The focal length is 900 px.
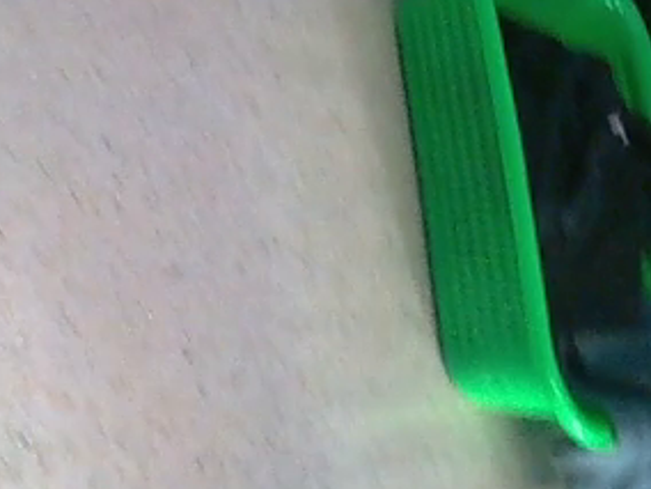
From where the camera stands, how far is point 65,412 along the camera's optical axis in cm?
39.8

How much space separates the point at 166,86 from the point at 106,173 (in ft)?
0.230

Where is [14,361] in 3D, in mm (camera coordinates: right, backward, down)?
(-136, -385, 51)

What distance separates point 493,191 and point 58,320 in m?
0.287

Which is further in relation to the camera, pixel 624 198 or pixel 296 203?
pixel 624 198

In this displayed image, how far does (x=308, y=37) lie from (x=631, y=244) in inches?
10.64

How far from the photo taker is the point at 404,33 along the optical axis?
0.659 meters

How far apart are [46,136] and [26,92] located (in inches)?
0.91

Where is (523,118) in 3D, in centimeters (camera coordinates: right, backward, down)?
(12.9, -58.9, -8.3)

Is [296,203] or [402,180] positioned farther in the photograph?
[402,180]

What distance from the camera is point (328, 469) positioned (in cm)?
51.4

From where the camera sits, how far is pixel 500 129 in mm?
561

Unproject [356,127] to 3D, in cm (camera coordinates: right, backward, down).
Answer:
(2.0, -60.5, -8.0)

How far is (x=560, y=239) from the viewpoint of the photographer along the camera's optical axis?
587 mm

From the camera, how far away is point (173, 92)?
0.489 metres

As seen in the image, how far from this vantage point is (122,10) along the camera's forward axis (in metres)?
0.475

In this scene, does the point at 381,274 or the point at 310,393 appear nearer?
the point at 310,393

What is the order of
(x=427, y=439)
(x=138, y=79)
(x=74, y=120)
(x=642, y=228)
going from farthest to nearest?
(x=642, y=228), (x=427, y=439), (x=138, y=79), (x=74, y=120)

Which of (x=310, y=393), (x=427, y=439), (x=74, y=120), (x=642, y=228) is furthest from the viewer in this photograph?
(x=642, y=228)

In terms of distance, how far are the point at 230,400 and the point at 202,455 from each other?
34 millimetres

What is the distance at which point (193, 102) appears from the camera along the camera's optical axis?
49.9cm

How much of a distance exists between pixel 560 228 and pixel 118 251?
0.291 meters

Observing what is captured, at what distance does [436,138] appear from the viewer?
62.2cm
